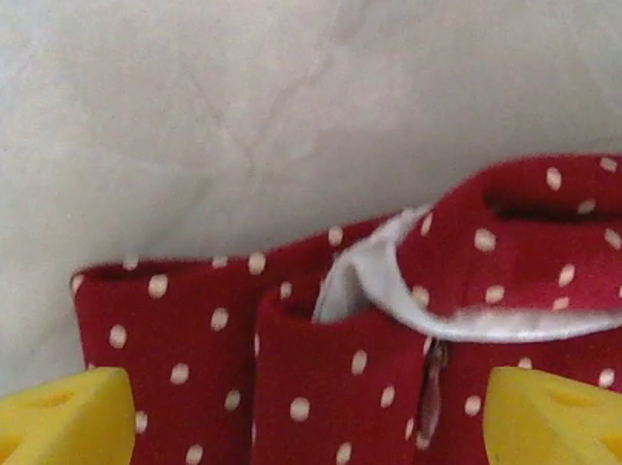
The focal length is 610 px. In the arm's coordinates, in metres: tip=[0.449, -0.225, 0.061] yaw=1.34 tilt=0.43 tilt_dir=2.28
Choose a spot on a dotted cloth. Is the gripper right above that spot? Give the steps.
Dotted cloth: pixel (277, 419)
Where the gripper would land: (302, 388)
Offset right in the image ≈ -0.004 m
Offset up in the image ≈ -0.006 m
Image right, in the arm's axes = (cos(yaw), sin(yaw)) = (cos(1.34), sin(1.34)) = (0.229, 0.973)
Image up, in the arm's axes = (-sin(yaw), cos(yaw)) = (-0.973, 0.229)
Move = offset right × image right + offset up × image up = -0.004 × (0.229, 0.973) + (-0.006) × (-0.973, 0.229) = (0.005, -0.005) m
Target = tip + move = (0.449, -0.225) + (0.005, -0.005) = (0.454, -0.230) m
Length of the move = √(0.005² + (-0.005)²) = 0.007 m
Lined up (within 0.02 m)? 0.007 < 0.02, so yes
